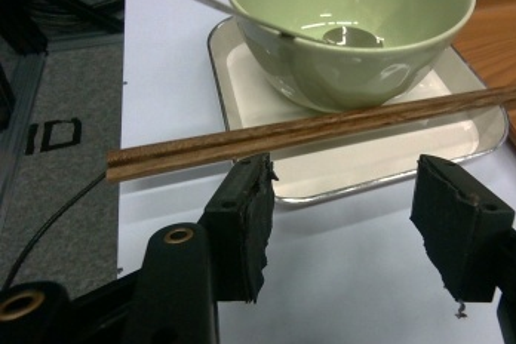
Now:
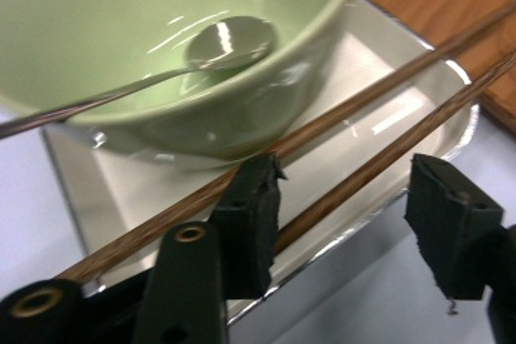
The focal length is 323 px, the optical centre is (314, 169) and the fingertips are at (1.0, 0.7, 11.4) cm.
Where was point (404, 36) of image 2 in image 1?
[471, 76]
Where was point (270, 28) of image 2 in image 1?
[378, 44]
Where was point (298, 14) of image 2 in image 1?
[405, 39]
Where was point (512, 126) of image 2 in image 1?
out of view
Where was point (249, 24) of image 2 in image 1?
[364, 36]
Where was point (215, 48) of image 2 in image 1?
[339, 38]
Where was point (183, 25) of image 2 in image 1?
[327, 20]
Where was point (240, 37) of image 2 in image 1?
[355, 41]
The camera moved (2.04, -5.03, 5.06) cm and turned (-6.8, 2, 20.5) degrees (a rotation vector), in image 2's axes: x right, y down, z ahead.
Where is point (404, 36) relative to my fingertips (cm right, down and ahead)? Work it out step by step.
In image 1: (471, 76)
Lens distortion: small
With the camera's turn undone = (471, 76) rotated by (6.8, -2, -20.5) degrees = (415, -15)
Shift in y = -15 - 36 = -51 px
Pixels from centre = -15 - 169 = -184 px
Depth = (focal length * move down - pixels from centre * move ahead) / shift = (323 * (-5.03) - (-184) * 5.06) / (-51) = (-1624.69 - (-931.04)) / (-51) = -693.65 / (-51) = 13.6 cm
Right of the camera = (x - centre x) * depth / focal length = (404 - 314) * 13.6 / 323 = 3.8 cm
Down from the camera = (y - centre y) * depth / focal length = (36 - 169) * 13.6 / 323 = -5.6 cm
Offset = (right, down, depth) - fingertips = (3.8, -5.6, 13.6) - (1.0, 0.7, 11.4) = (2.8, -6.3, 2.2) cm
Would closing now pinch that exact spot? no
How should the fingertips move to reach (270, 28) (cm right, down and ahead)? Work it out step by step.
In image 1: (378, 44)
Lens distortion: small
With the camera's turn undone = (378, 44) rotated by (6.8, -2, -20.5) degrees = (313, -15)
Shift in x = 313 - 270 = 43 px
Pixels from centre = 313 - 314 = -1 px
Depth = (focal length * move right - pixels from centre * move ahead) / shift = (323 * 2.04 - (-1) * 5.06) / 43 = (658.92 - (-5.06)) / 43 = 663.98 / 43 = 15.4 cm
Right of the camera = (x - centre x) * depth / focal length = (270 - 314) * 15.4 / 323 = -2.1 cm
Down from the camera = (y - centre y) * depth / focal length = (28 - 169) * 15.4 / 323 = -6.7 cm
Offset = (right, down, depth) - fingertips = (-2.1, -6.7, 15.4) - (1.0, 0.7, 11.4) = (-3.1, -7.4, 4.0) cm
Would closing now pinch that exact spot? no
